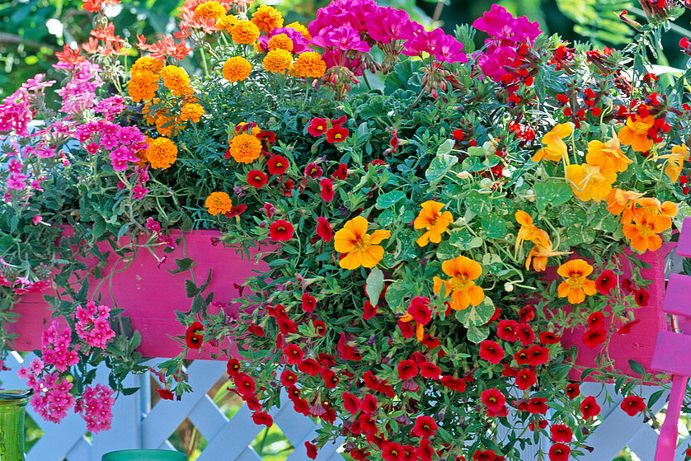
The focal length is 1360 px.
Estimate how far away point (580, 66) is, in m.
1.68
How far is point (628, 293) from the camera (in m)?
1.56
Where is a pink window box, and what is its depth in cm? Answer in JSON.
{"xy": [153, 294], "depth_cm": 172.6}
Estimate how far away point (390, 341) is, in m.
1.56
